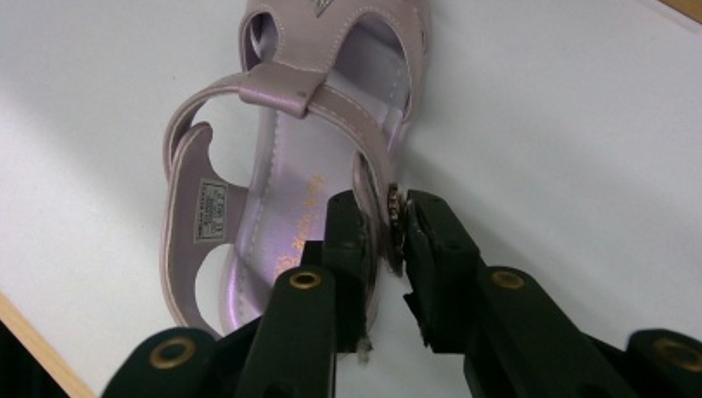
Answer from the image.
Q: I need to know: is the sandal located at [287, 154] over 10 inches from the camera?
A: no
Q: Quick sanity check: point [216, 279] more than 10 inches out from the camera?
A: no
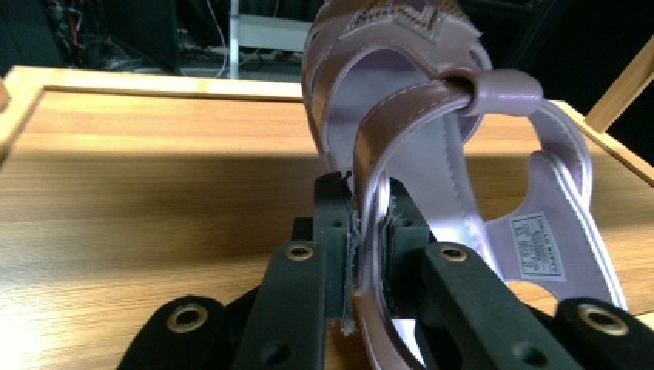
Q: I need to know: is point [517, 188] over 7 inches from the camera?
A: yes
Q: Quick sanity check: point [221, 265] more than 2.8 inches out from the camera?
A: yes
